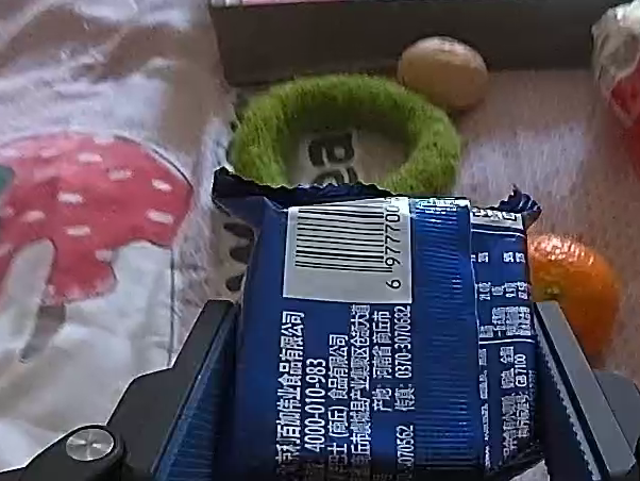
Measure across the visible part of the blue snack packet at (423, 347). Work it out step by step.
Actual size ≈ 4.9 cm
Edge pixels: (237, 345), (536, 349)
Apparent size = √((536 − 237)² + (349 − 345)²) = 299 px
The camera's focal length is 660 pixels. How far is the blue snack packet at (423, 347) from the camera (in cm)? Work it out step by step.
Depth = focal length × actual size / apparent size = 660 × 4.9 / 299 = 10.8 cm
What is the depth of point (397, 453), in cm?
9.2
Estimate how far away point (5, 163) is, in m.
0.226
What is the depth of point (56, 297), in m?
0.186
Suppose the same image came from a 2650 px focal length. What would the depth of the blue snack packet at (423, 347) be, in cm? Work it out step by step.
Depth = focal length × actual size / apparent size = 2650 × 4.9 / 299 = 43.4 cm
